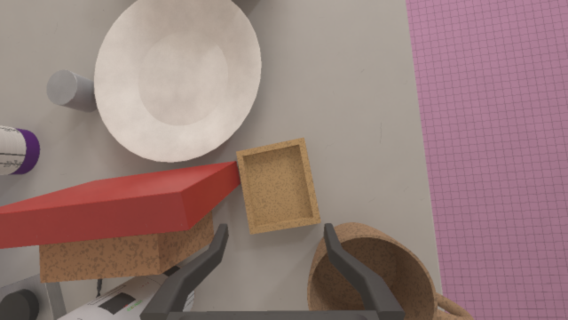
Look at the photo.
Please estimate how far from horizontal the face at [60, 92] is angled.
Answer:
0°
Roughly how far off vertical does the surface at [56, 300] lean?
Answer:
0°
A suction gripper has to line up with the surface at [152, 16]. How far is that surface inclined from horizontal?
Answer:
23°
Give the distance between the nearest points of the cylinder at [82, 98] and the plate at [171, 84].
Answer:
0.9 centimeters
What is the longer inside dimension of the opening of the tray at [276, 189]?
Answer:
7.5 centimeters
